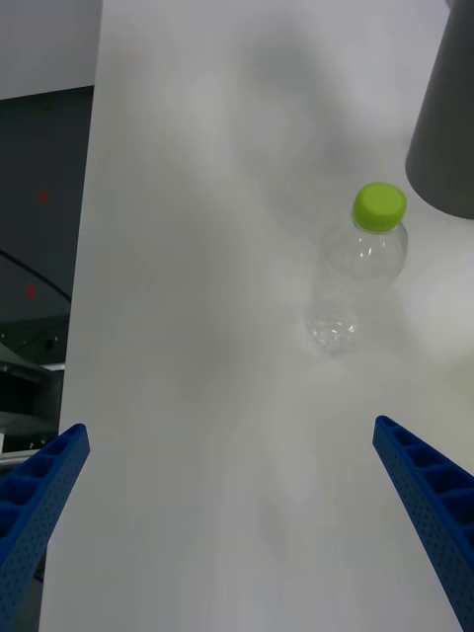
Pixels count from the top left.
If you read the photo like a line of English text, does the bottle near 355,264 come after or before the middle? after
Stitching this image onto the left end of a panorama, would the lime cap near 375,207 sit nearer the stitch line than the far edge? yes
